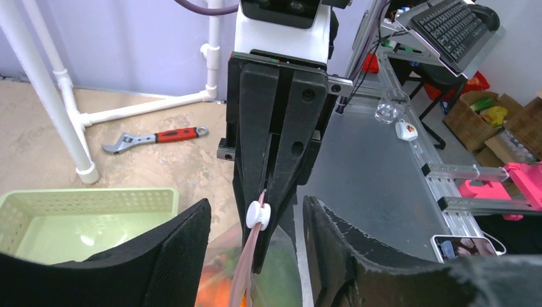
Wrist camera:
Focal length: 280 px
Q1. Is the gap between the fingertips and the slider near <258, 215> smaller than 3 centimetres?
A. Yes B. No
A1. A

